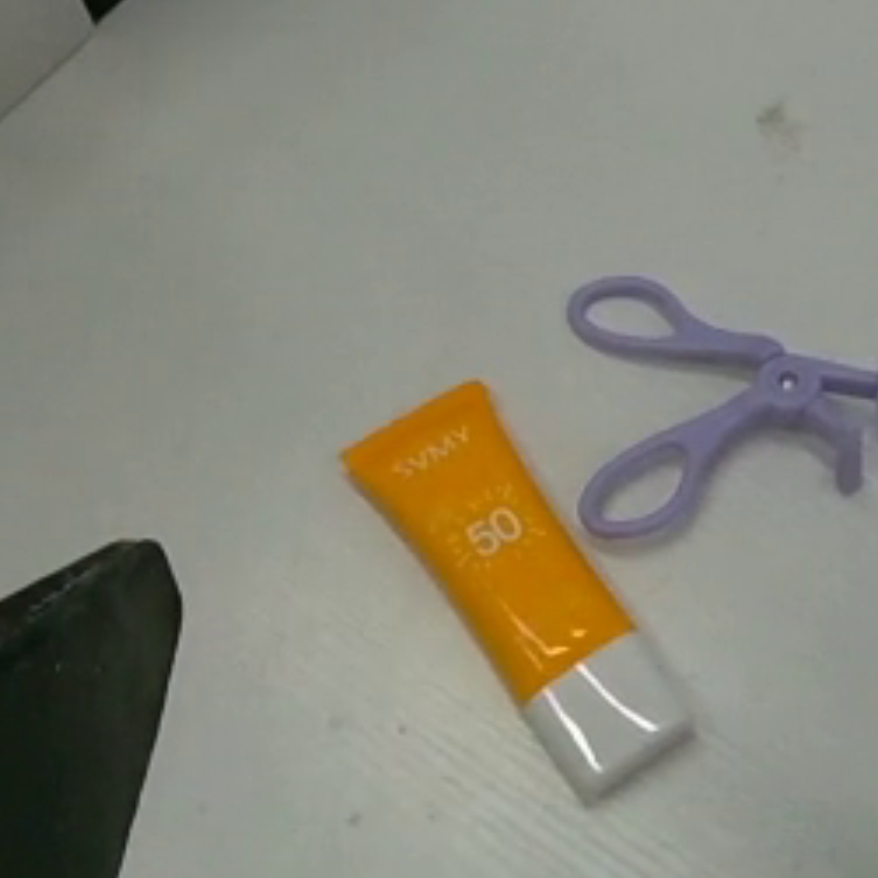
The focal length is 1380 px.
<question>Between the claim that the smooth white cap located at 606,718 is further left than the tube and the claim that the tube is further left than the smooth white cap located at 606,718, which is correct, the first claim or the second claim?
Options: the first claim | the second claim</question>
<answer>the second claim</answer>
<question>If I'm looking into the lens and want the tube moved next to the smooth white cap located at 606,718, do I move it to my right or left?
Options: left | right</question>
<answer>left</answer>
